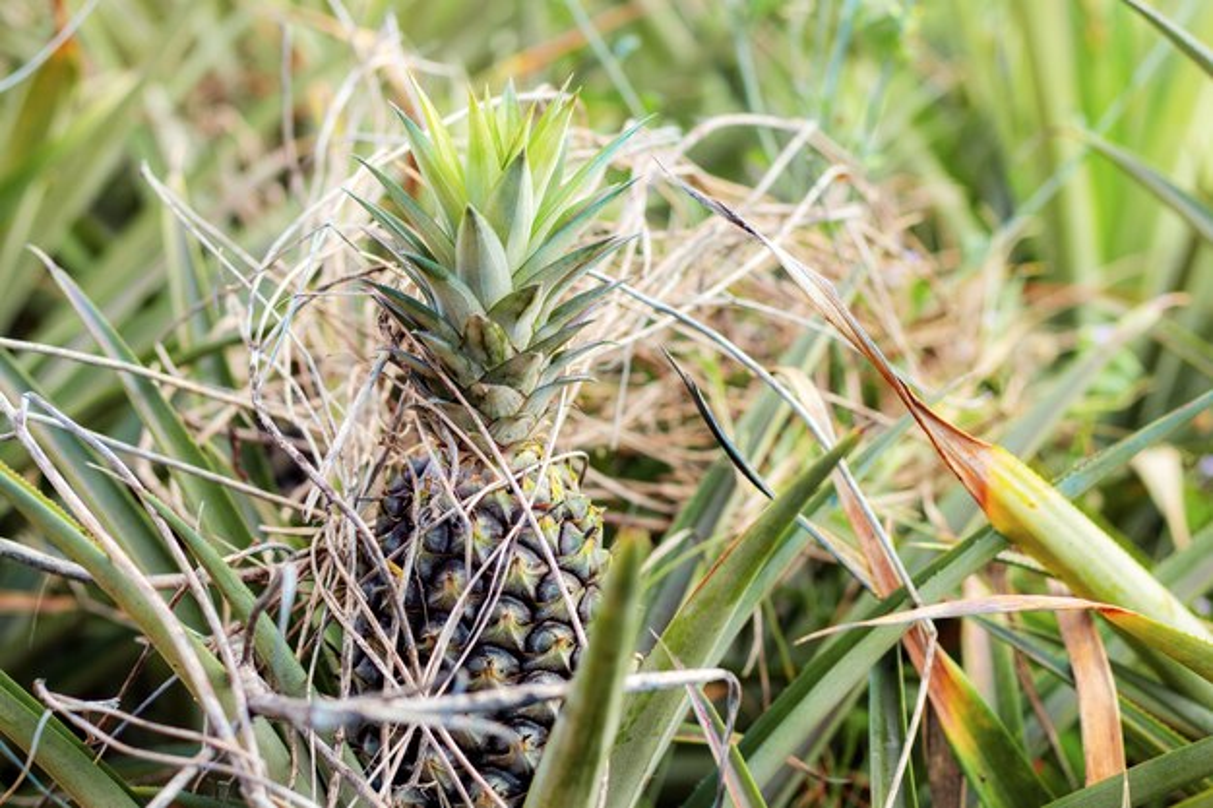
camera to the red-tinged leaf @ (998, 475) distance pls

Around 74.4cm.

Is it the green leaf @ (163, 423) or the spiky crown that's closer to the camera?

The spiky crown.

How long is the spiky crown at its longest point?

Around 14.4cm.

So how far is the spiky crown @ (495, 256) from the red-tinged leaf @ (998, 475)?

Around 23.9cm.

